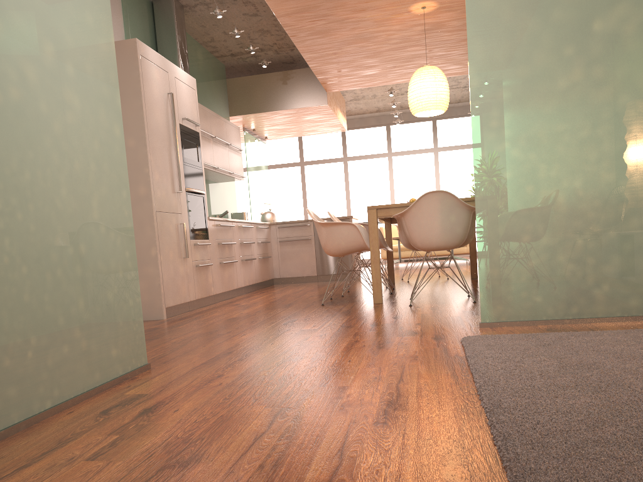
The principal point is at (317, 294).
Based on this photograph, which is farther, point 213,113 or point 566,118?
point 213,113

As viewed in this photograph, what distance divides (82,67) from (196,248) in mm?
3183

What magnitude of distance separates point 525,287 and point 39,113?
2440 millimetres

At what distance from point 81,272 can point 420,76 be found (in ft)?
14.1

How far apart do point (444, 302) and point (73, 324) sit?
2.97 m

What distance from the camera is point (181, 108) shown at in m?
5.21

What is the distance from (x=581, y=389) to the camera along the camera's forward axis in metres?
1.70

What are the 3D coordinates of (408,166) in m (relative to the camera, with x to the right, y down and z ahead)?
(2.05, -2.91, 12.50)

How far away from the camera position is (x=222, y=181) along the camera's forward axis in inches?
310

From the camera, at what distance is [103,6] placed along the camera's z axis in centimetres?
241

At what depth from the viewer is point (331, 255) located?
4.89 metres

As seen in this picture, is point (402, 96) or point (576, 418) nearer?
point (576, 418)

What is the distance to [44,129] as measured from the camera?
6.52 feet

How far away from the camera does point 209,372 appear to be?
244cm

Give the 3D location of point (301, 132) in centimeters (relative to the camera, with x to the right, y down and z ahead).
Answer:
(-30, -300, 1026)

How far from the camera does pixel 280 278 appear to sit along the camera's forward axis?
8040mm

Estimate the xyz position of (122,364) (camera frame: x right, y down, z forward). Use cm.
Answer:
(-84, 30, 239)

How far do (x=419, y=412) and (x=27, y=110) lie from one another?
5.40 ft

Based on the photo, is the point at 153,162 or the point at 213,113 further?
the point at 213,113

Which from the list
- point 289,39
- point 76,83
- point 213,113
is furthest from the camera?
point 289,39

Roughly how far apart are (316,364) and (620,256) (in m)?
1.74

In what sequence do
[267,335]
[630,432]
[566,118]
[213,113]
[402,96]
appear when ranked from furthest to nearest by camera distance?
[402,96], [213,113], [267,335], [566,118], [630,432]

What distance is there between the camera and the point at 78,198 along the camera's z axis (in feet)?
7.08
